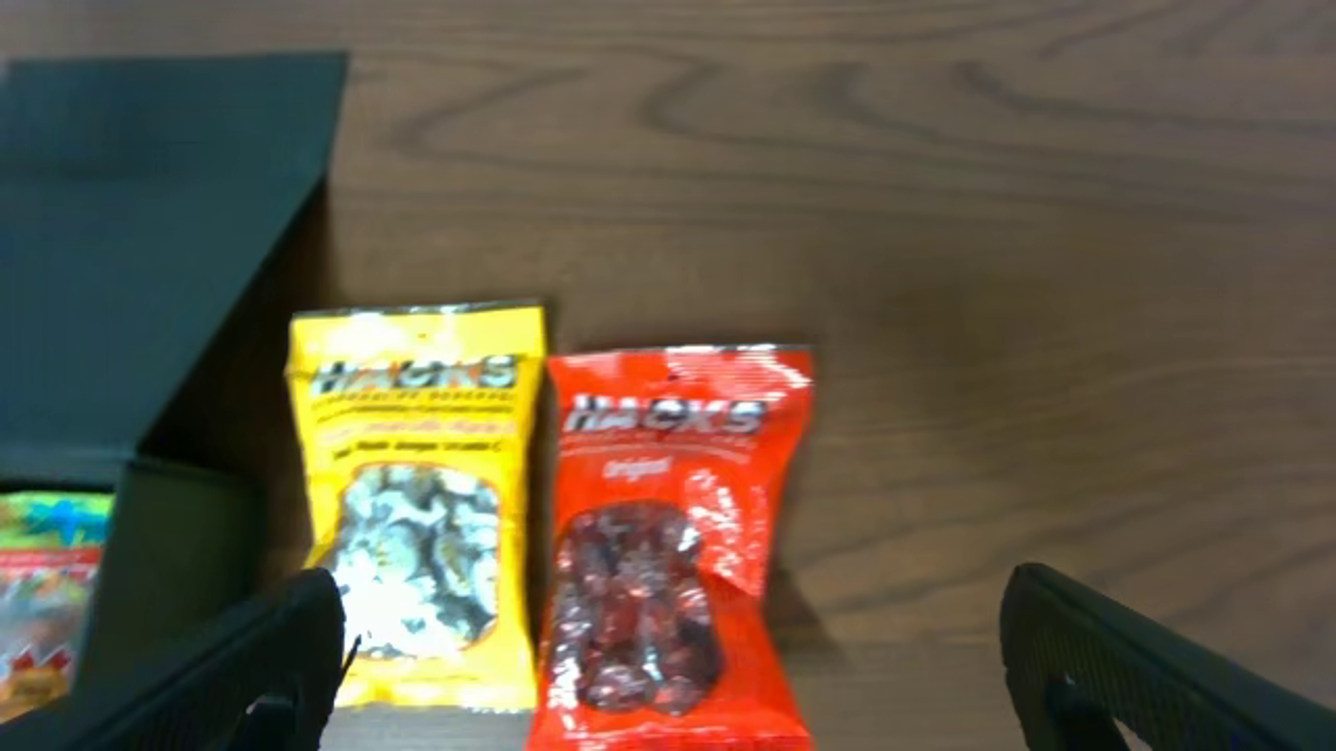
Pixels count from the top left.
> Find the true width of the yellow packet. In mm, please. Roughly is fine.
95 mm
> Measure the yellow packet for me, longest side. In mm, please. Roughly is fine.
168 mm
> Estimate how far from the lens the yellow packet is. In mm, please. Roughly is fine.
296 mm
